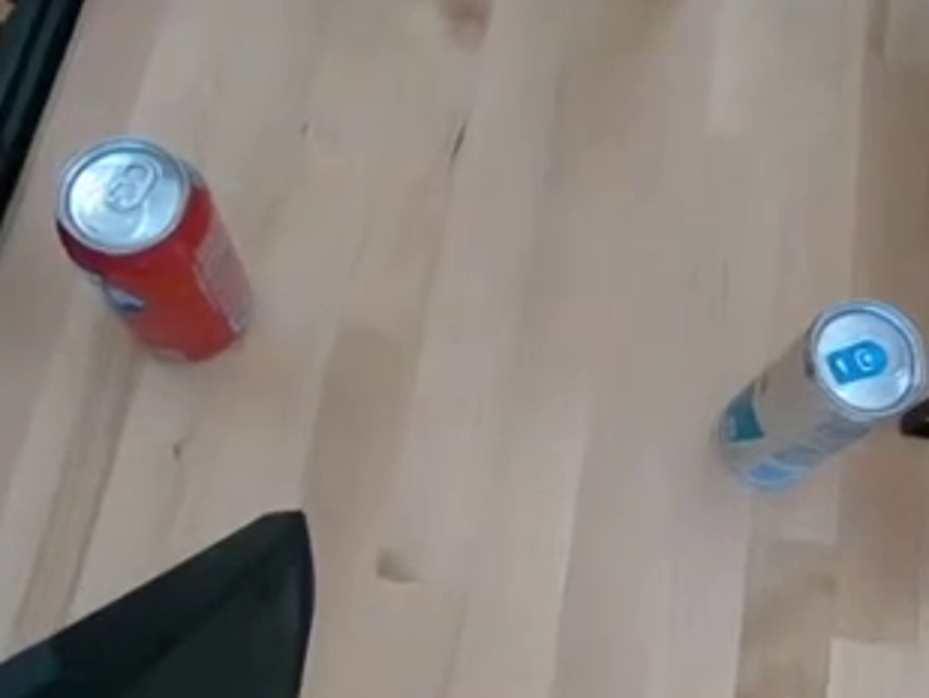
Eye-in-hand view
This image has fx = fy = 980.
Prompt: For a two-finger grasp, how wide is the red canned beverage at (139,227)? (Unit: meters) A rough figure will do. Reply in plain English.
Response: A gripper closing on the red canned beverage at (139,227) needs an opening of about 0.06 m.

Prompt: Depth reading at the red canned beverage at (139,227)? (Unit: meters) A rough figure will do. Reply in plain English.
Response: The camera sees the red canned beverage at (139,227) at a depth of 0.40 m.

